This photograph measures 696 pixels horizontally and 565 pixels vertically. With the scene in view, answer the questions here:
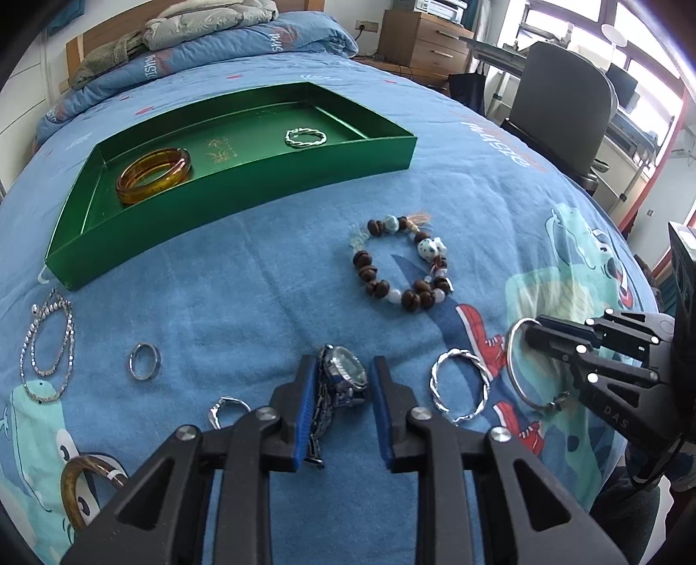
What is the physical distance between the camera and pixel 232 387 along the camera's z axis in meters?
0.108

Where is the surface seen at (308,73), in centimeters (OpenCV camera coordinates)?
(-8.7, -53.1, 48.2)

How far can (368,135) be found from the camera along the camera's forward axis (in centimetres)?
24.0

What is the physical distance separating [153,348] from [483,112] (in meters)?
1.998

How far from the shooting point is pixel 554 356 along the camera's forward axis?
13.1 centimetres

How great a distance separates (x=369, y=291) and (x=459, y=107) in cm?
58.2

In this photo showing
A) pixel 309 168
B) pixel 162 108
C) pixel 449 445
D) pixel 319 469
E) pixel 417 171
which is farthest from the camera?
pixel 162 108

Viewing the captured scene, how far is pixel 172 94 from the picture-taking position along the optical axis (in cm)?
37.4

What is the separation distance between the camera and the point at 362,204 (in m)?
0.179

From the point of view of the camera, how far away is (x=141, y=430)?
0.089 meters

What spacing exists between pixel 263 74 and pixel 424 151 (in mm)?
503

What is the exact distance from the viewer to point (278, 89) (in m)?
0.271

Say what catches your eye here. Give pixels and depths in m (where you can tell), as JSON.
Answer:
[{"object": "plain ring", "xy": [144, 367]}, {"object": "bead bracelet", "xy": [400, 265]}, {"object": "green tray", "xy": [244, 191], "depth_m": 0.154}, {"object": "chain", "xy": [48, 343]}, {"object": "watch", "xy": [344, 383], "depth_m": 0.106}, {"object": "amber bangle", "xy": [83, 483]}]

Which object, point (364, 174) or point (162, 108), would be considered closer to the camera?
point (364, 174)

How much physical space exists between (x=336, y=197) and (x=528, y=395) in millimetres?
182

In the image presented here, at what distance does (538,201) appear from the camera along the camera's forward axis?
0.236m

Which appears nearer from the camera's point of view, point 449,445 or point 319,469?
point 449,445

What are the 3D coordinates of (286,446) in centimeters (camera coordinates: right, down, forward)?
(-1.7, 4.4, 6.6)
